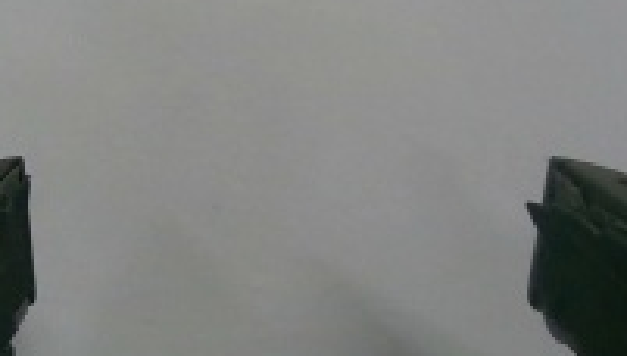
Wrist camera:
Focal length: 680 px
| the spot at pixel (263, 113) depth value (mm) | 142 |
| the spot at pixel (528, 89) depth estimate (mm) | 162 |
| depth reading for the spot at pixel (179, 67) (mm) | 144 |
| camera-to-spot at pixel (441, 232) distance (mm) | 137 |
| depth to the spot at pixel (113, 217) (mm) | 123 |
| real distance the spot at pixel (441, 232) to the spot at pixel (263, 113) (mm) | 43 |
